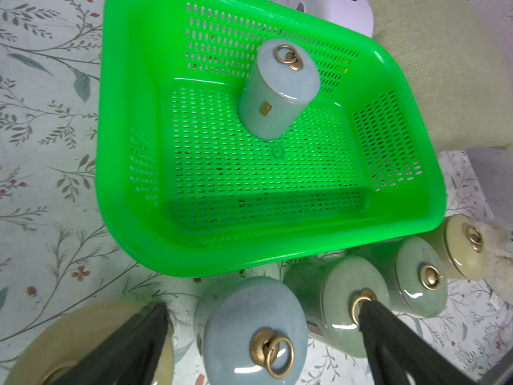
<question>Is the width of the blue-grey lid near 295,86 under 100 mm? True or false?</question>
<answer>true</answer>
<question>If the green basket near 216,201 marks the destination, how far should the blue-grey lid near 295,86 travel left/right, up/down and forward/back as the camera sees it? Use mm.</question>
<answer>left: 90; down: 117; forward: 21</answer>
